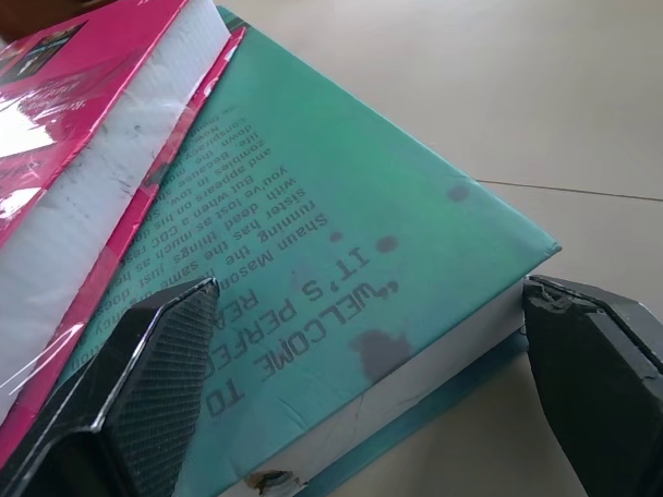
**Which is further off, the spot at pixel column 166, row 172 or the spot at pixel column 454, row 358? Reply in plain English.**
Between the spot at pixel column 454, row 358 and the spot at pixel column 166, row 172, the one that lies farther from the camera is the spot at pixel column 166, row 172.

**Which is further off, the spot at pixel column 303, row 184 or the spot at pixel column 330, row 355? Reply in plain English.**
Between the spot at pixel column 330, row 355 and the spot at pixel column 303, row 184, the one that lies farther from the camera is the spot at pixel column 303, row 184.

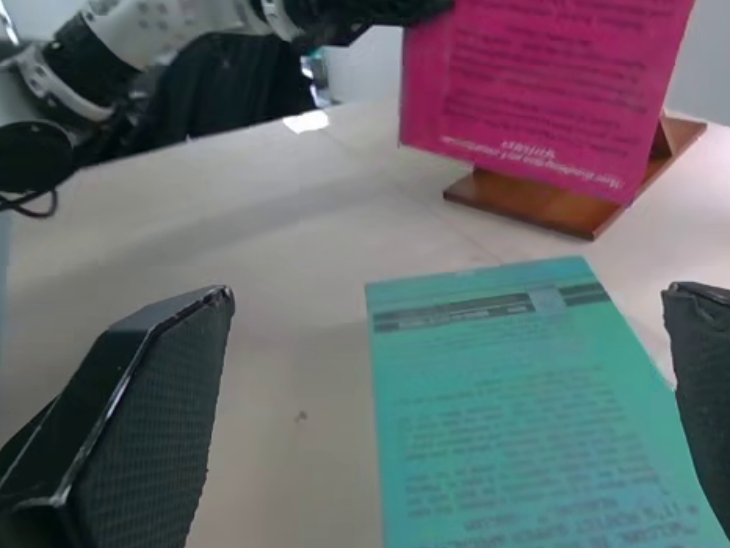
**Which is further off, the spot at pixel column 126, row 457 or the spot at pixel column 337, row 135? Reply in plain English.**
Between the spot at pixel column 337, row 135 and the spot at pixel column 126, row 457, the one that lies farther from the camera is the spot at pixel column 337, row 135.

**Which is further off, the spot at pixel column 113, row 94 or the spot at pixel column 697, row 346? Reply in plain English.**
Between the spot at pixel column 697, row 346 and the spot at pixel column 113, row 94, the one that lies farther from the camera is the spot at pixel column 113, row 94.

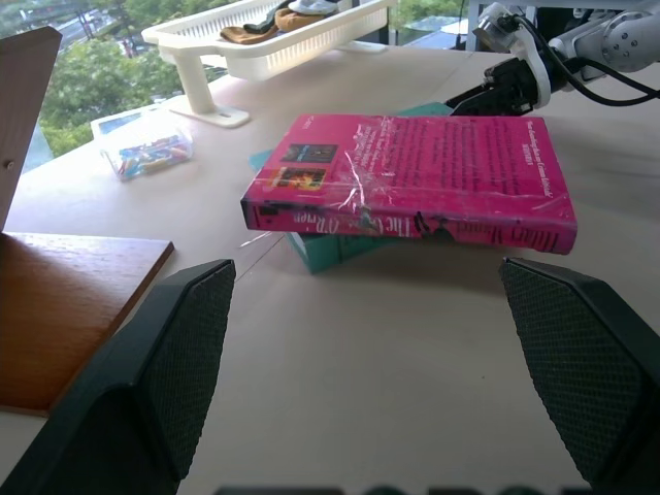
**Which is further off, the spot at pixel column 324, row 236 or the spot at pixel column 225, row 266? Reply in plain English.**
Between the spot at pixel column 225, row 266 and the spot at pixel column 324, row 236, the one that lies farther from the camera is the spot at pixel column 324, row 236.

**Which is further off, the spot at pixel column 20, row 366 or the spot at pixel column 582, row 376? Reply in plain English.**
Between the spot at pixel column 582, row 376 and the spot at pixel column 20, row 366, the one that lies farther from the camera is the spot at pixel column 20, row 366.

